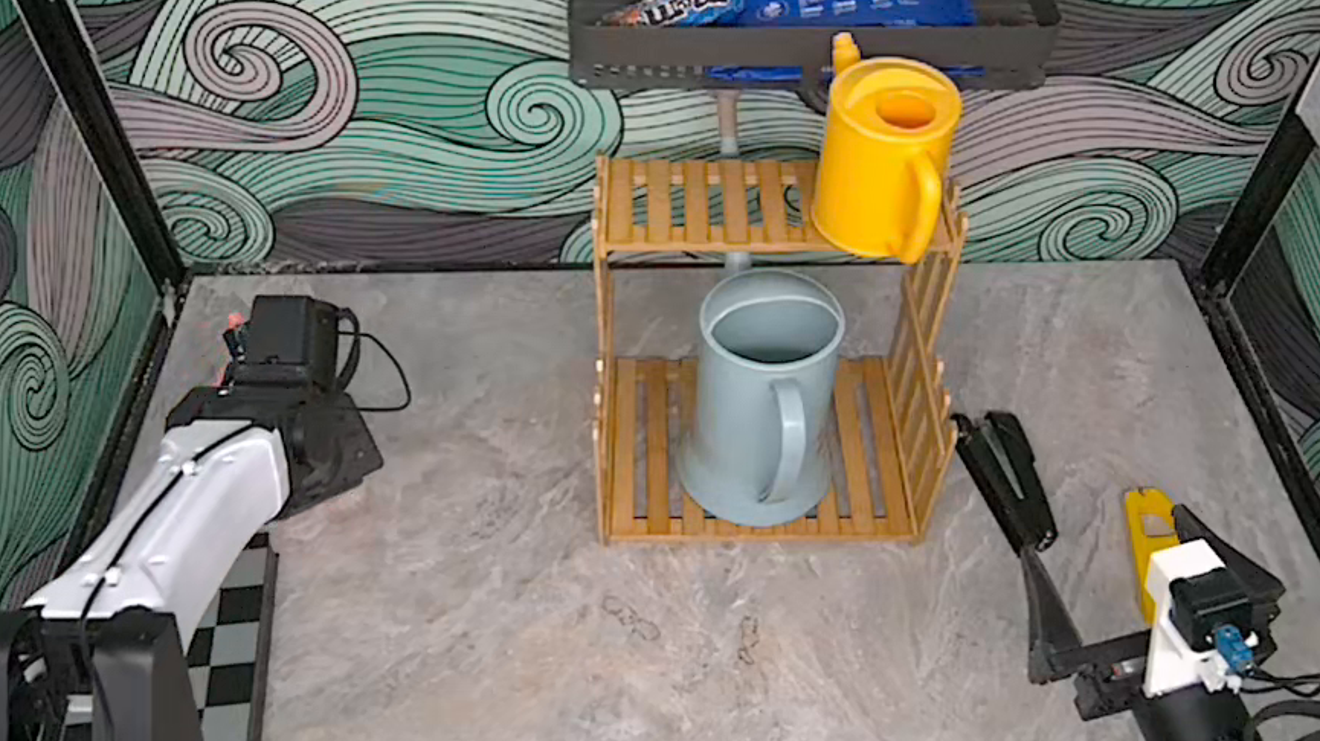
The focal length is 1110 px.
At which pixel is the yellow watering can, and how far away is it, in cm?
(876, 192), 79.2 cm
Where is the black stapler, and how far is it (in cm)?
(1000, 458), 105.4 cm
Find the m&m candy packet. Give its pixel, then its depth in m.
(714, 0), 0.932 m
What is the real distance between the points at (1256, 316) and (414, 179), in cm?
93.9
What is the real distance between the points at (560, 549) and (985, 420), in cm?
43.0
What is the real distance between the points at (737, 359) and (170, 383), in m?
0.622
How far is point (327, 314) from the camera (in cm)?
76.2
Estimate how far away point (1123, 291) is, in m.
1.215
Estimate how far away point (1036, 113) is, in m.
1.124
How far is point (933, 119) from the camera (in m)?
0.777
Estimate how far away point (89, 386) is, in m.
1.122
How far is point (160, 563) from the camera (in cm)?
51.8
